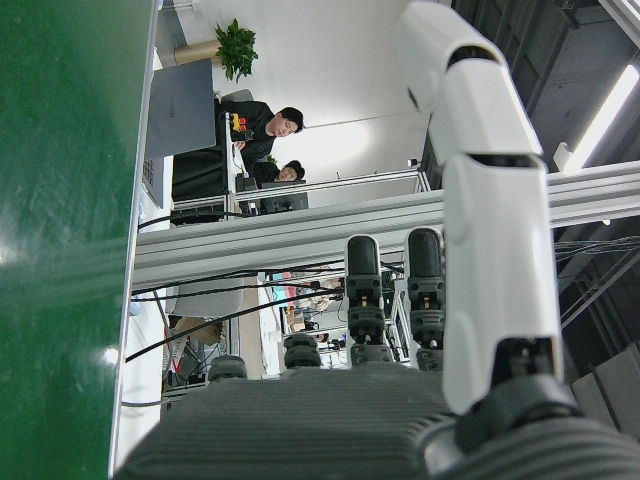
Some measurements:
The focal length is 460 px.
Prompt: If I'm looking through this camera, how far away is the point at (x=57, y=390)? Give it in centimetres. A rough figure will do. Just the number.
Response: 24

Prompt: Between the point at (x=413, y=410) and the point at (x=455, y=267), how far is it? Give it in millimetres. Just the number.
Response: 54

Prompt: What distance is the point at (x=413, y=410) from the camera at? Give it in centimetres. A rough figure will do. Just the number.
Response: 13

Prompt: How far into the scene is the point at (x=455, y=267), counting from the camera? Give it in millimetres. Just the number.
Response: 96

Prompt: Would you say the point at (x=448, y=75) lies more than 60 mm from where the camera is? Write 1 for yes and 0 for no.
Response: 1

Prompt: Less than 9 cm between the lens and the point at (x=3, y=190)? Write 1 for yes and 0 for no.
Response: 0

